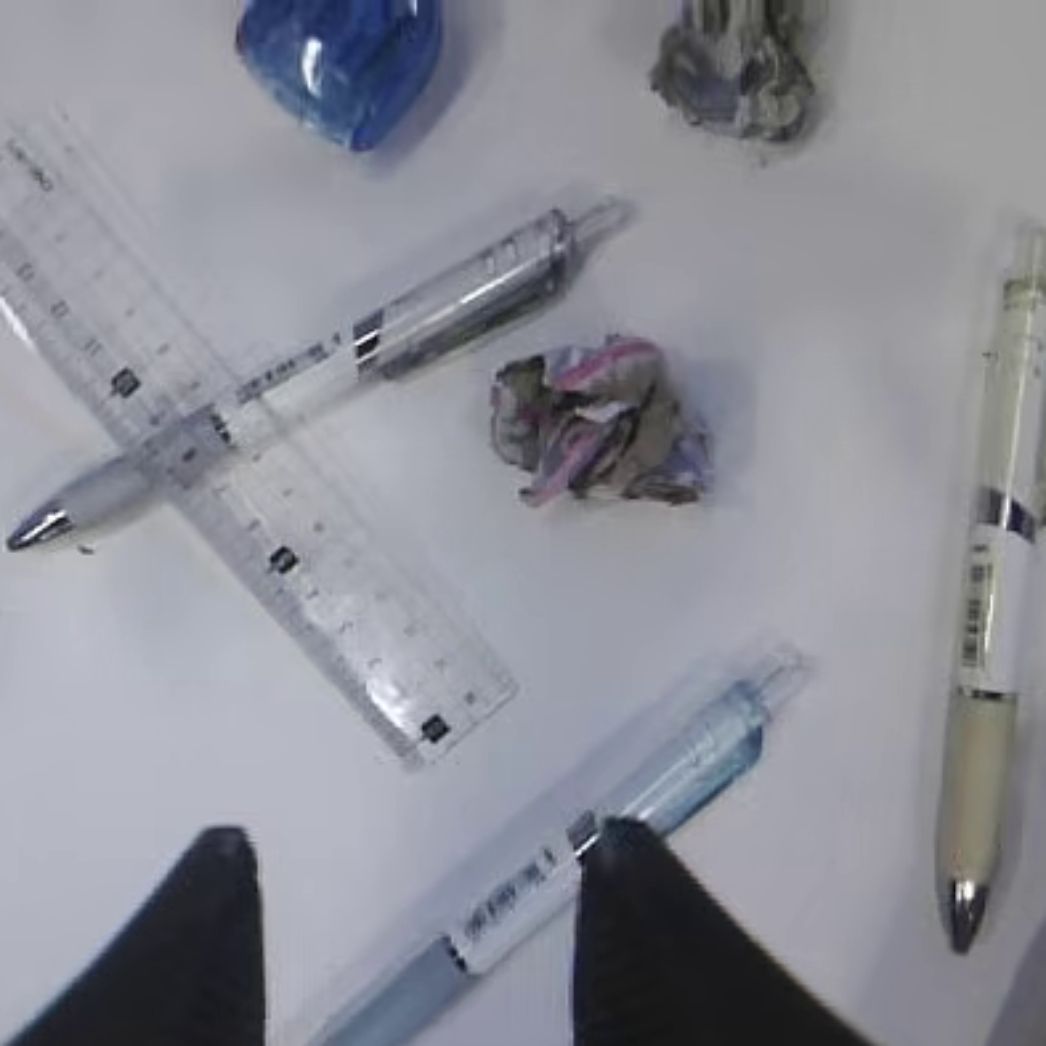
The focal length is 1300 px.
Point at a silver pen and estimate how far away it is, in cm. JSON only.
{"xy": [314, 373], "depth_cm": 27.8}
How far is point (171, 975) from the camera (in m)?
0.089
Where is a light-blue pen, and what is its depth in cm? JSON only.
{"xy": [550, 880], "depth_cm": 27.7}
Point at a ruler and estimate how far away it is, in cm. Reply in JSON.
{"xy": [208, 428], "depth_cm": 27.9}
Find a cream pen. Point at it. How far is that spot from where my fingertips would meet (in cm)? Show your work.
Where the fingertips would meet: at (409, 860), depth ≈ 12.1 cm
Cream pen: at (999, 588), depth ≈ 26.5 cm
Ahead = object depth − fingertip depth = 26.5 − 12.1 = 14.4 cm
Right of the fingertips ≈ 11.8 cm
Down from the fingertips ≈ -2.5 cm
Total distance = √(ahead² + right² + down²) = √(14.4² + 11.8² + (-2.5)²) = 18.8 cm
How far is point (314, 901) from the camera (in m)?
0.293
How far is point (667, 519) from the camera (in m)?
0.281
